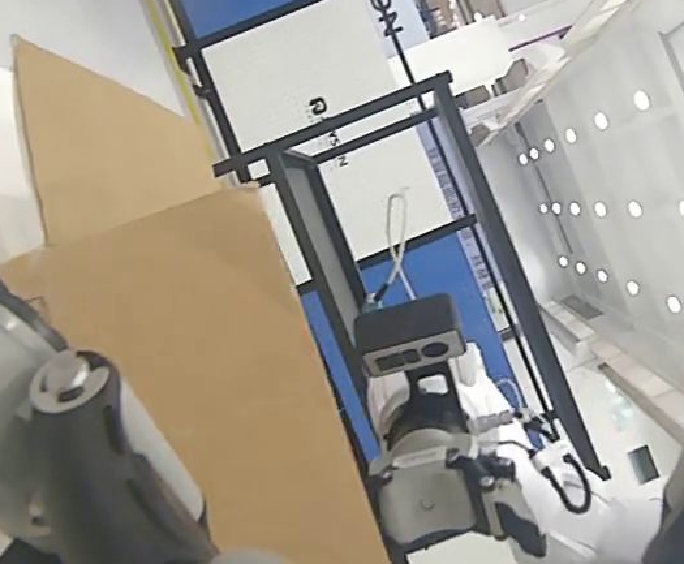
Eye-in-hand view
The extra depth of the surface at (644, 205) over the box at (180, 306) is 5.86 m.
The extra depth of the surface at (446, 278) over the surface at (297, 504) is 2.98 m.
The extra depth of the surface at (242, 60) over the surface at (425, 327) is 2.93 m.
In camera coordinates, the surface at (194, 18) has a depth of 3.35 m.
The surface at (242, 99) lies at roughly 3.35 m from the camera.
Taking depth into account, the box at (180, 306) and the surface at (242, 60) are 3.25 m apart.
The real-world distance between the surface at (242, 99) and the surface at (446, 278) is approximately 1.45 m.
